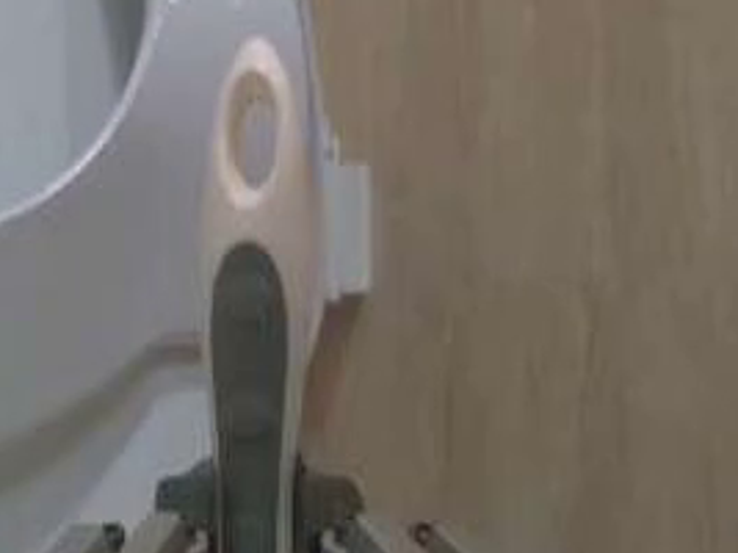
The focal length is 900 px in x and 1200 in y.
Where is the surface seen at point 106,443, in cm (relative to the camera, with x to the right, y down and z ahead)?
(-11.6, 5.5, 38.2)

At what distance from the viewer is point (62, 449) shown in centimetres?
37.3

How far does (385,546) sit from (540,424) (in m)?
0.584

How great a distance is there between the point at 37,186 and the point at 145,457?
106mm

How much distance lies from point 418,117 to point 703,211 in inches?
10.12

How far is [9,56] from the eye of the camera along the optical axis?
40.7 cm

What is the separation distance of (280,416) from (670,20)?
0.557 m

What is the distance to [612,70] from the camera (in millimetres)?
691

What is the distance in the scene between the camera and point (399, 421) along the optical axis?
82.5 centimetres

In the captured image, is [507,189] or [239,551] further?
[507,189]

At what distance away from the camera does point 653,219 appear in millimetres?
672

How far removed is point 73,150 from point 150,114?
0.157 ft

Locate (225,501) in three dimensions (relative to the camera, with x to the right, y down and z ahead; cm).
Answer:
(-2.9, 3.3, 17.6)

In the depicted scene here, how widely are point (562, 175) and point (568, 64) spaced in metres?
0.064

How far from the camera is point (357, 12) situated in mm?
867

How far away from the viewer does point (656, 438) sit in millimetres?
670

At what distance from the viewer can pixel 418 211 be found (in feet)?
2.668

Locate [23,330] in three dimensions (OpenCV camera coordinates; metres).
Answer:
(-0.139, 0.016, 0.341)

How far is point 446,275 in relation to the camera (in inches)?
31.18
